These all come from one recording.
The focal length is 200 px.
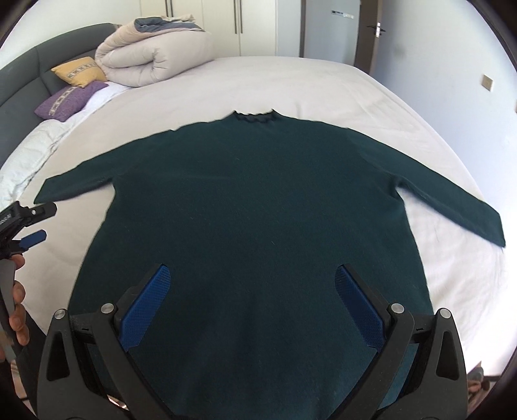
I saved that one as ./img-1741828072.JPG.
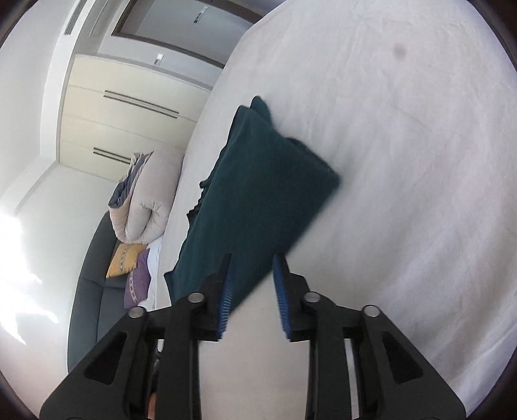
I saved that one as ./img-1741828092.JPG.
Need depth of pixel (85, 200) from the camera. 1996 mm
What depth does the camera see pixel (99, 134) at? 1991 mm
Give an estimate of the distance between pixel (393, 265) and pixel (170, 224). 1111 mm
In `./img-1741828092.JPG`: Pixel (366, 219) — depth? 129 mm
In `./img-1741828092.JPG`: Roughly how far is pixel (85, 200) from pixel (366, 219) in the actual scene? 2979 mm
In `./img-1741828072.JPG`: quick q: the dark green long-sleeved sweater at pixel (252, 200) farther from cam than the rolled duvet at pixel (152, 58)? No
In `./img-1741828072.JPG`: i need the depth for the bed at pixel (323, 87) 717 mm
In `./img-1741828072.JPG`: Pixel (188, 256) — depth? 257 mm
